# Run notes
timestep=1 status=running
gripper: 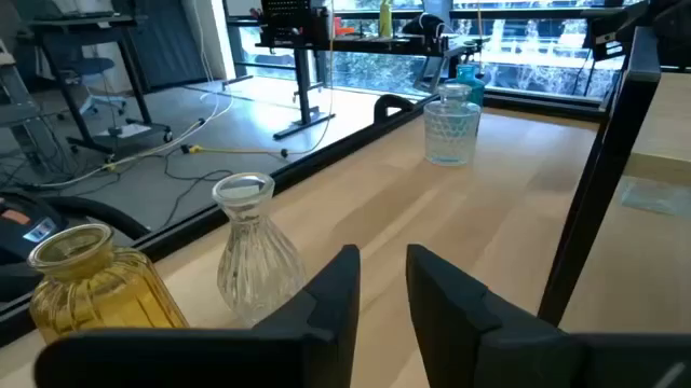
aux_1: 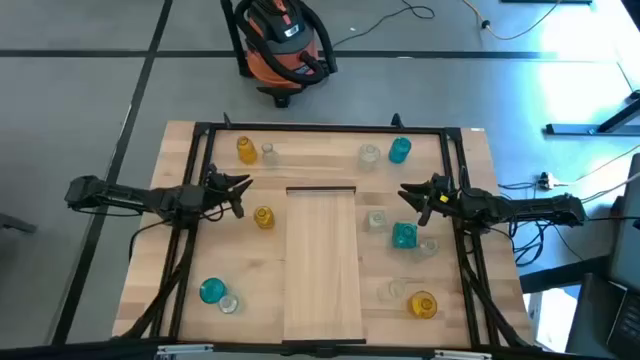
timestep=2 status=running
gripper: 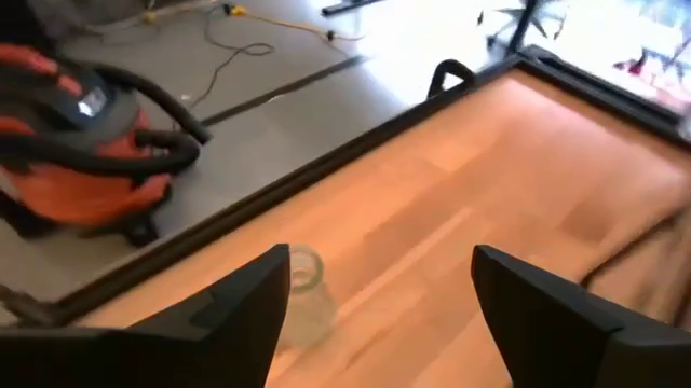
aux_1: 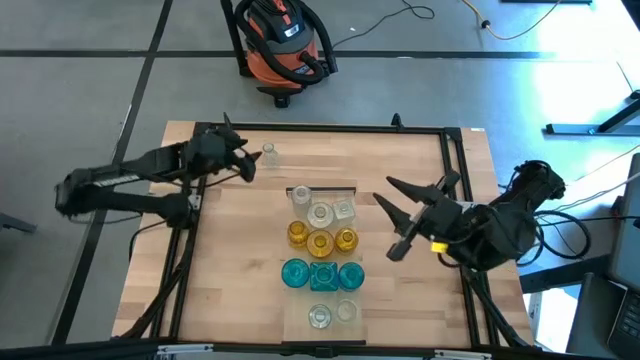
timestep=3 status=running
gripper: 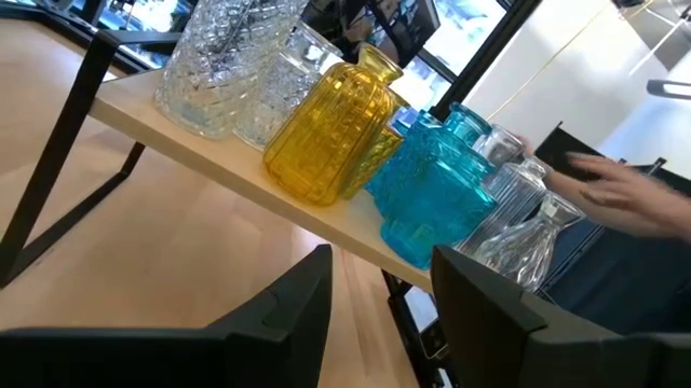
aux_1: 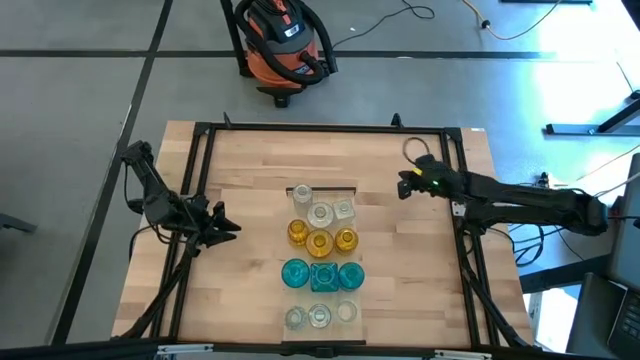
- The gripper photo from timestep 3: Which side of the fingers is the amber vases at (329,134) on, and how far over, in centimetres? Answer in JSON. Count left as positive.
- {"left_cm": 2.4}
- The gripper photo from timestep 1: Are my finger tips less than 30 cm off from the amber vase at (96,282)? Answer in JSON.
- {"value": true}
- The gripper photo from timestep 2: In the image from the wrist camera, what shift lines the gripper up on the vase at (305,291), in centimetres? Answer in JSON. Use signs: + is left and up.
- {"left_cm": 4.3, "up_cm": -10.0}
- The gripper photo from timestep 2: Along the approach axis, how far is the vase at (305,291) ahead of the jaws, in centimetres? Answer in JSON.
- {"value_cm": 12.5}
